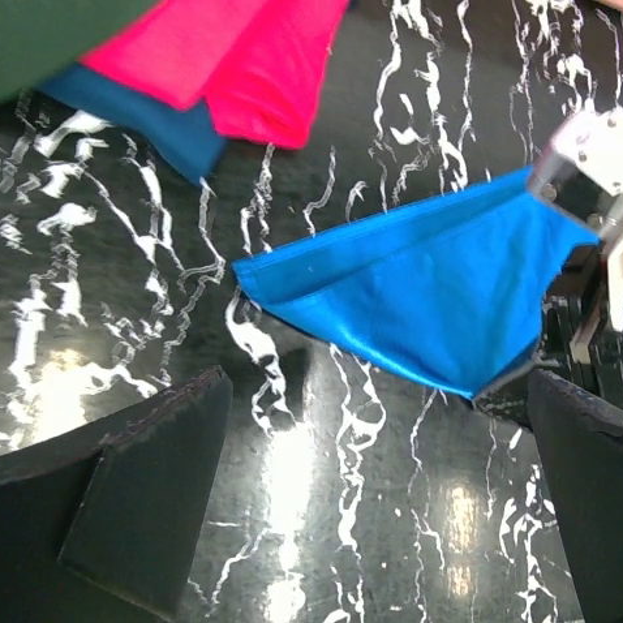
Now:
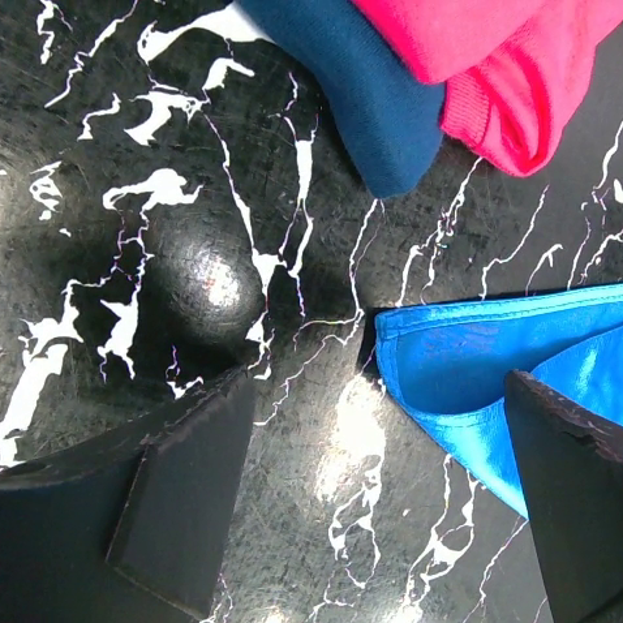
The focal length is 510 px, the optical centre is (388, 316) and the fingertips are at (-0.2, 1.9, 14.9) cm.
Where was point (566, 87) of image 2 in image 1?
[299, 84]
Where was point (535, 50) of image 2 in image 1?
[257, 70]
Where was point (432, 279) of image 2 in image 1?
[266, 228]
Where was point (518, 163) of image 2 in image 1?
[288, 138]
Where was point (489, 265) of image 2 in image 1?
[307, 210]
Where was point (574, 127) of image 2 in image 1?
[336, 105]
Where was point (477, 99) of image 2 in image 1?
[235, 110]
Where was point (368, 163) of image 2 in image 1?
[180, 166]
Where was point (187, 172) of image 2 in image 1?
[82, 203]
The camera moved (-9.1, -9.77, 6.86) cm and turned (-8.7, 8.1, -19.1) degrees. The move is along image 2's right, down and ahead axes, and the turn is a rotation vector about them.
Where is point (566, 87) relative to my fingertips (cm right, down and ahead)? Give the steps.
In image 1: (299, 84)
Lens distortion: small
Without the rotation = (299, 84) rotated by (8.7, -8.1, 19.1) degrees = (318, -55)
Disparity in x = 318 − 566 = -248 px
Pixels from centre = 318 − 388 = -70 px
Depth = (focal length × move right − pixels from centre × move ahead) / disparity = (510 × (-9.1) − (-70) × 6.86) / (-248) = (-4641 − (-480.2)) / (-248) = -4160.8 / (-248) = 16.8 cm
Right of the camera = (x − centre x) × depth / focal length = (566 − 388) × 16.8 / 510 = 5.9 cm
Down from the camera = (y − centre y) × depth / focal length = (87 − 316) × 16.8 / 510 = -7.5 cm
Offset = (right, down, depth) − fingertips = (5.9, -7.5, 16.8) − (-0.2, 1.9, 14.9) = (6.1, -9.4, 1.9) cm
Would the fingertips close on that exact spot? no
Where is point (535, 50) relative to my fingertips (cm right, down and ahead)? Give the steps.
In image 1: (257, 70)
Lens distortion: small
Without the rotation = (257, 70) rotated by (8.7, -8.1, 19.1) degrees = (277, -93)
Disparity in x = 277 − 535 = -258 px
Pixels from centre = 277 − 388 = -111 px
Depth = (focal length × move right − pixels from centre × move ahead) / disparity = (510 × (-9.1) − (-111) × 6.86) / (-258) = (-4641 − (-761.46)) / (-258) = -3879.54 / (-258) = 15.0 cm
Right of the camera = (x − centre x) × depth / focal length = (535 − 388) × 15.0 / 510 = 4.3 cm
Down from the camera = (y − centre y) × depth / focal length = (50 − 316) × 15.0 / 510 = -7.8 cm
Offset = (right, down, depth) − fingertips = (4.3, -7.8, 15.0) − (-0.2, 1.9, 14.9) = (4.5, -9.7, 0.1) cm
Would the fingertips close on that exact spot? no
